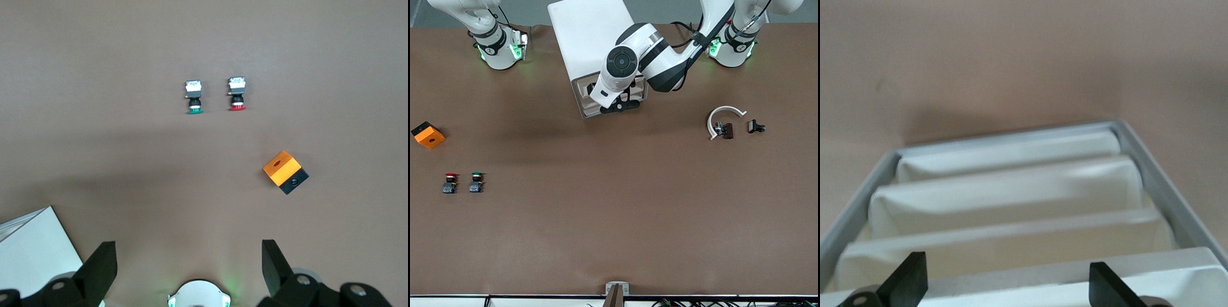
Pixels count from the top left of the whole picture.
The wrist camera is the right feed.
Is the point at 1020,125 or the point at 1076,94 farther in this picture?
the point at 1020,125

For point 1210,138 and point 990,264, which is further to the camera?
point 1210,138

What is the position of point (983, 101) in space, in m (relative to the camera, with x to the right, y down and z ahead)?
(-0.045, -0.058, 0.323)

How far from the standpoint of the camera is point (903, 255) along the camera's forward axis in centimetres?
21.6

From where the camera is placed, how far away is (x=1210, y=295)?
0.155 m

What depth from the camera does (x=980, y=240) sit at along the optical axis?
21.2 cm

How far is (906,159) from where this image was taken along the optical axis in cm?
33.1

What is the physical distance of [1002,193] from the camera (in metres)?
0.279

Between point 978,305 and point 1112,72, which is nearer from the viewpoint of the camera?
point 978,305

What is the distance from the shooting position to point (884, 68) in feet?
0.995

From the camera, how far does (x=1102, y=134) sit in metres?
0.320

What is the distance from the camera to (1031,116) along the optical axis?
33.3 centimetres

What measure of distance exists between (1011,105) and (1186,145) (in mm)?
227

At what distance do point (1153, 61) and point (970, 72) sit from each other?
0.640 ft

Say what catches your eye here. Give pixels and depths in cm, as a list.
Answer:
- uppermost drawer [1083,297]: 16.4 cm

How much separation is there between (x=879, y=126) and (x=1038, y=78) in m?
0.198

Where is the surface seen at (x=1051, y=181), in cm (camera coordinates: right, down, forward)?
(2.7, 2.7, 27.1)

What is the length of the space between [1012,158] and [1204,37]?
9.35 inches
